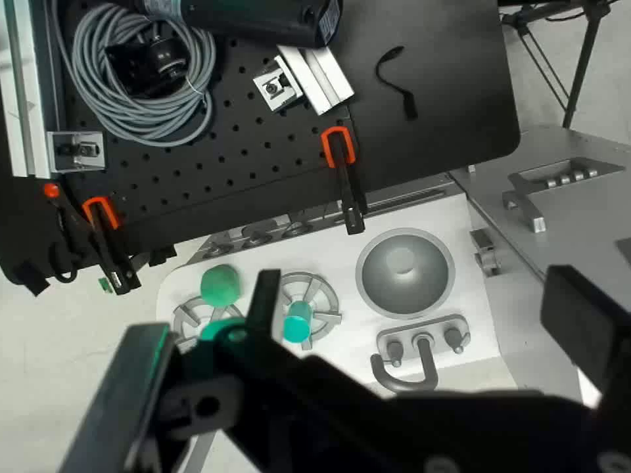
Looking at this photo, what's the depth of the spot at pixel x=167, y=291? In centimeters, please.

87.0 cm

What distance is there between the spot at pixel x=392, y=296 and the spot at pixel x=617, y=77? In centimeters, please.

80.5 cm

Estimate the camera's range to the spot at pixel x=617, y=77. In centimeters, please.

112.0 cm

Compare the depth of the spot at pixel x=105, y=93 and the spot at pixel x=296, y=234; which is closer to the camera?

the spot at pixel x=105, y=93

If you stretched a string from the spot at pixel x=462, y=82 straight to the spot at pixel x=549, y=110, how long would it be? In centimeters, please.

83.0 cm

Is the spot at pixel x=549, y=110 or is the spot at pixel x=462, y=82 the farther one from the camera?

the spot at pixel x=549, y=110

